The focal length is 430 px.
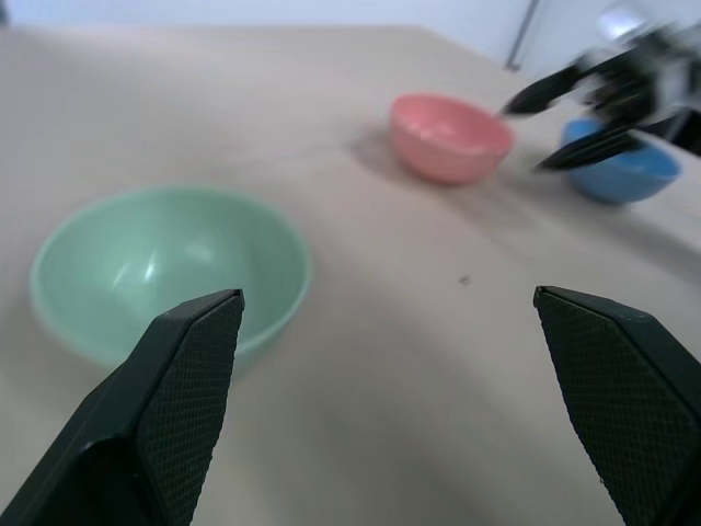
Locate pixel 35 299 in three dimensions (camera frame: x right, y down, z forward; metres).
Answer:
(-0.136, 0.015, 0.184)

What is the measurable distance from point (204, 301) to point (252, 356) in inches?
6.41

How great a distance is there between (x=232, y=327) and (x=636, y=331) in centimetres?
7.8

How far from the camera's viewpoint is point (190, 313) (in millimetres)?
79

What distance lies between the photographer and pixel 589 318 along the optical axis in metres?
0.080

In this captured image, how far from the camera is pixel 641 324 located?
0.073 m

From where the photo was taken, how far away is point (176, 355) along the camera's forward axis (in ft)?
0.222

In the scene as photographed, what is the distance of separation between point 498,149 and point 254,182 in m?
0.225

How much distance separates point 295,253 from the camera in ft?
0.809

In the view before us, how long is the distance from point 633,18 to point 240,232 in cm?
38.5

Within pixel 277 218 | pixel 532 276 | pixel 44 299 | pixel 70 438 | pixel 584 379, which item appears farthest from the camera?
pixel 532 276

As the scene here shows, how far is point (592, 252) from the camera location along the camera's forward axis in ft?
1.300

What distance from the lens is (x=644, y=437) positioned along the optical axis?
0.215 feet

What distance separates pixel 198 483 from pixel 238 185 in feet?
1.046

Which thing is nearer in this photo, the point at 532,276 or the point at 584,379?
the point at 584,379

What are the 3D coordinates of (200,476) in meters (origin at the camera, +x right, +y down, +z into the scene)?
(-0.026, 0.037, 0.075)

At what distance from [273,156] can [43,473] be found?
0.385 metres

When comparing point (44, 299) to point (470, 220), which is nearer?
point (44, 299)

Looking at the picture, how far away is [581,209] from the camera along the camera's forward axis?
45.2 cm

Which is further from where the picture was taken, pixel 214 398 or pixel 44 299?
pixel 44 299

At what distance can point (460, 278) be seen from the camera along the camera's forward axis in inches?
13.05

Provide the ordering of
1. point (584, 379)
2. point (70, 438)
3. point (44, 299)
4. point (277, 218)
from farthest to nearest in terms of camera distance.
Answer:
1. point (277, 218)
2. point (44, 299)
3. point (584, 379)
4. point (70, 438)

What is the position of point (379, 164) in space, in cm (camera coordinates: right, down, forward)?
(2.9, -10.2, 44.0)
